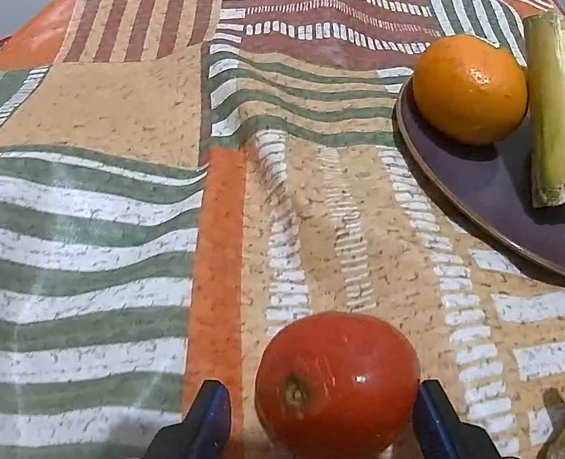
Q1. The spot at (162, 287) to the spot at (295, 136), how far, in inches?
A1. roughly 4.0 in

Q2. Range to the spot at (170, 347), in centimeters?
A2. roughly 12.3 cm

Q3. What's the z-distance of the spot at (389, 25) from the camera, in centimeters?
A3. roughly 31.1 cm

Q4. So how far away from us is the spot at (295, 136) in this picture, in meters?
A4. roughly 0.197 m

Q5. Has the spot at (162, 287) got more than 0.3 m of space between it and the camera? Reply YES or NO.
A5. NO

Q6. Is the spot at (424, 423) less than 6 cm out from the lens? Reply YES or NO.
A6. NO

